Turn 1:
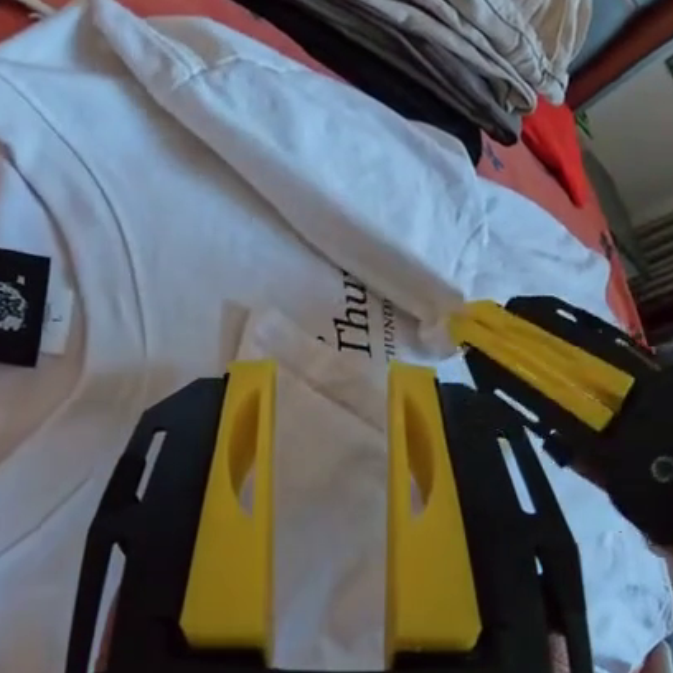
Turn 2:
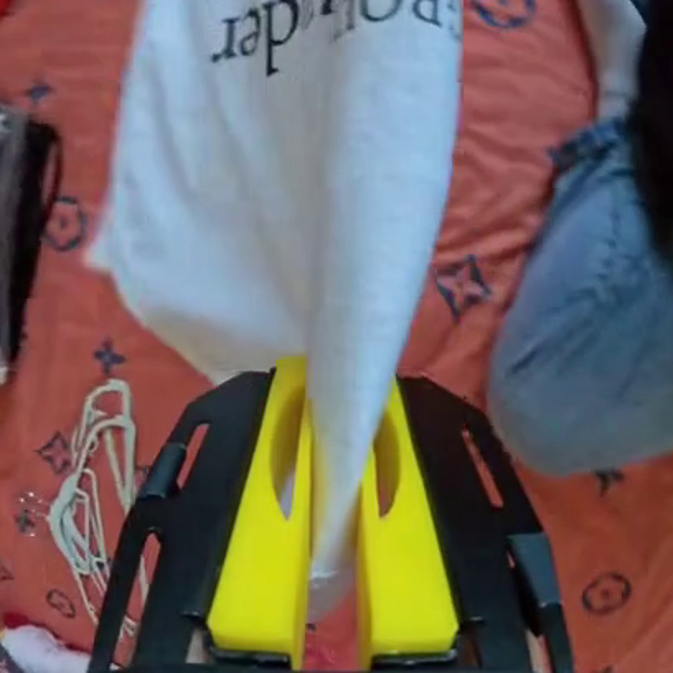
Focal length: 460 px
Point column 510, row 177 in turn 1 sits 539 mm from the camera.
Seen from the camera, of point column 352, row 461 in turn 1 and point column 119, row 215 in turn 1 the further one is point column 352, row 461 in turn 1.
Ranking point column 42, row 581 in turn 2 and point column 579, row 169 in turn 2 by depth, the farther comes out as point column 42, row 581 in turn 2.
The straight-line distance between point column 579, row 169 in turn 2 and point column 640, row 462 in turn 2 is 334 mm.
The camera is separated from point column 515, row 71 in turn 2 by 407 mm.
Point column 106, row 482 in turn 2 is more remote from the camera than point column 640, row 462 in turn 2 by 101 mm.
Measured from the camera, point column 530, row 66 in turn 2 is 404 mm away.
